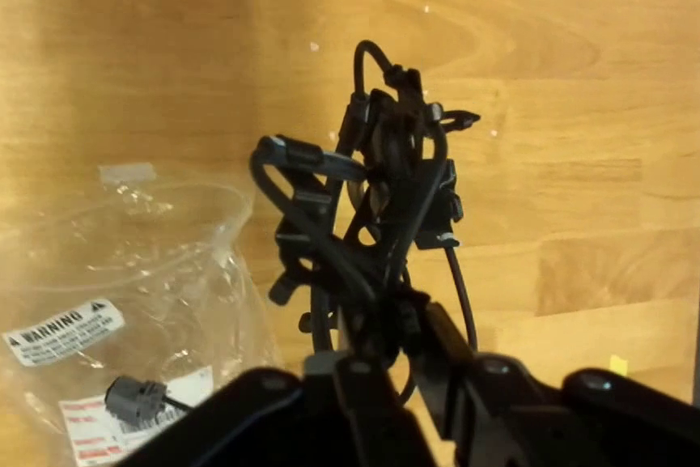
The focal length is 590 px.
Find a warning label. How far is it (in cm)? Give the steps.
Pixel: (81, 326)
Edge pixels: (13, 353), (120, 313)
Size in the image = √((120 − 13)² + (353 − 313)²) = 114 px
Physical size ≈ 6.8 cm
Distance from the camera = focal length × physical size ÷ size in the image = 590 × 6.8 ÷ 114 = 35.2 cm
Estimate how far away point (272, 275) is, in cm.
50.2
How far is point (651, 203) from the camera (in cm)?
62.4
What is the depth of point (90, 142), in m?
0.443
